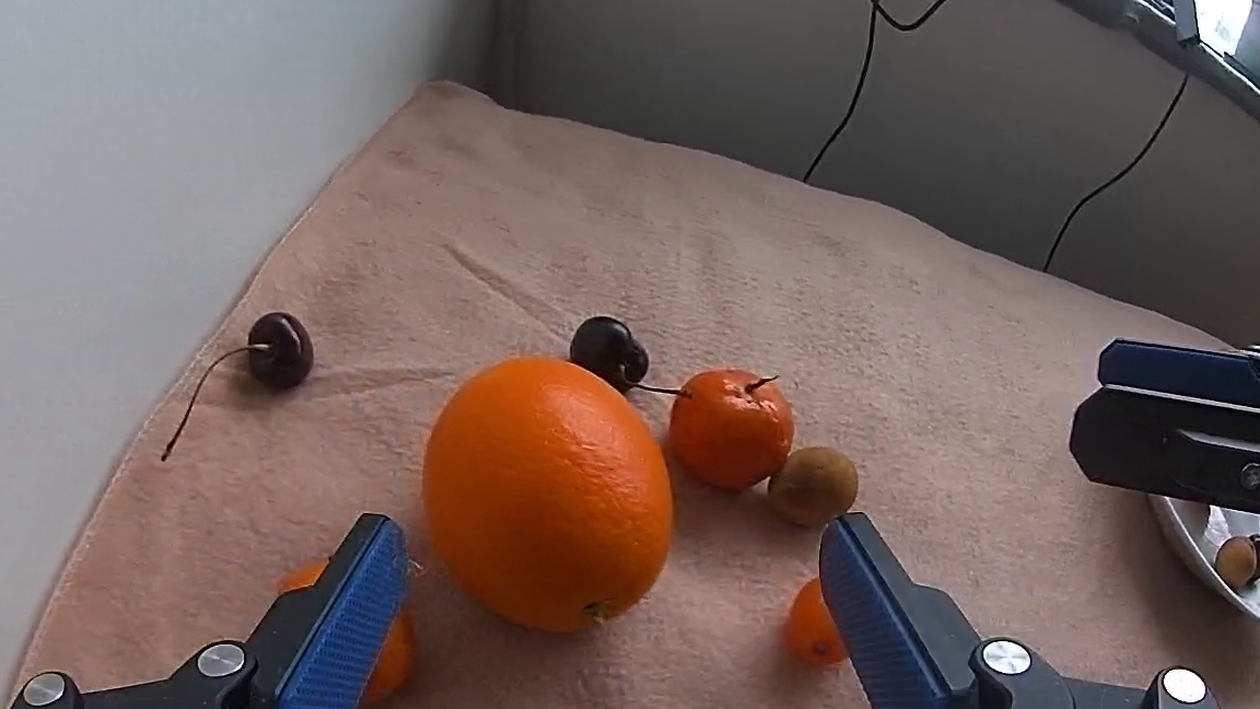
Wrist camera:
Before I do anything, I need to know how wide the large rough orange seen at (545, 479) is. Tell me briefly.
About 60 millimeters.

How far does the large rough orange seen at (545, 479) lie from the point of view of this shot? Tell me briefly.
Approximately 146 millimeters.

